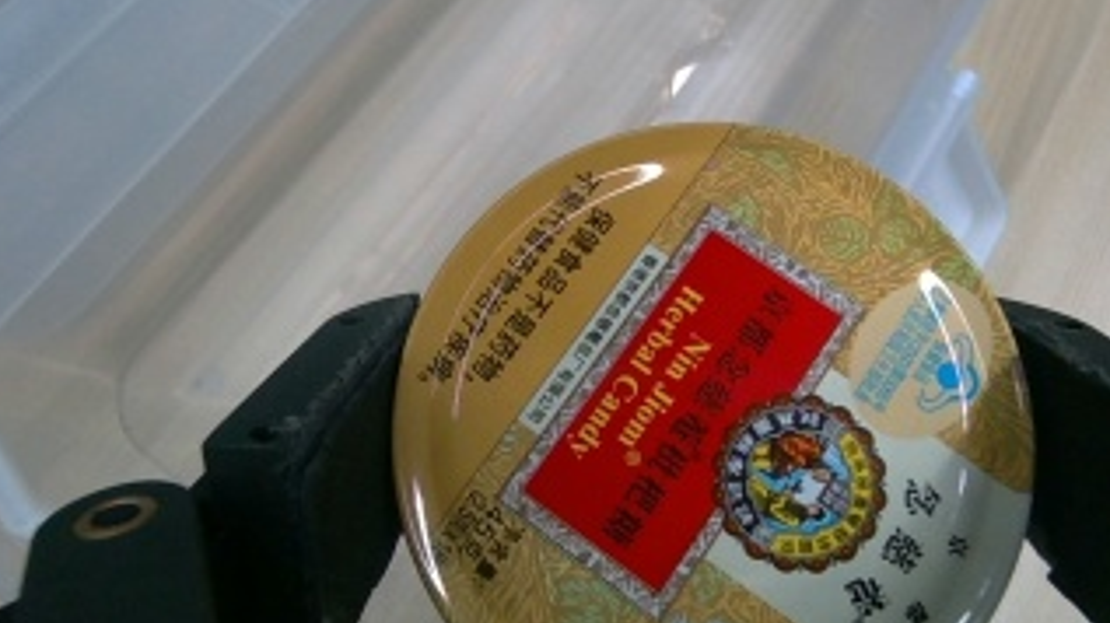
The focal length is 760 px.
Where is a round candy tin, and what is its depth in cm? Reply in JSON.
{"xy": [716, 428], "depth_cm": 7.7}
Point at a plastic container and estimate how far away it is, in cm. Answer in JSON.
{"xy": [236, 75], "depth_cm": 29.2}
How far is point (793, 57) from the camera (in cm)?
28.8
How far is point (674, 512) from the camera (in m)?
0.076
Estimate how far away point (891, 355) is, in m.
0.079
